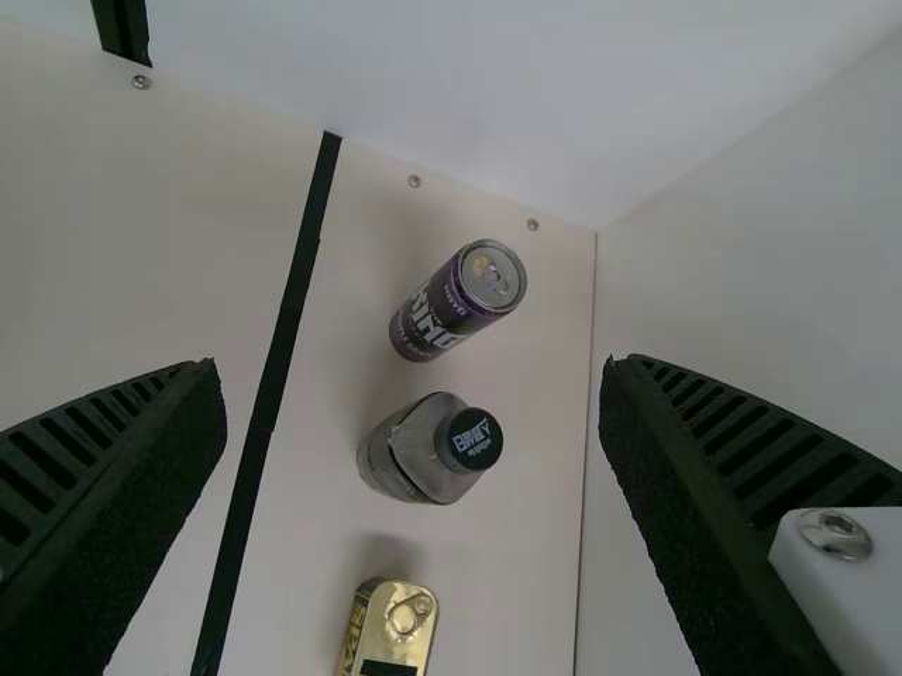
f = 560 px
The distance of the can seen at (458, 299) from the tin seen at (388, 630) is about 0.243 m.
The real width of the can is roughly 0.054 m.
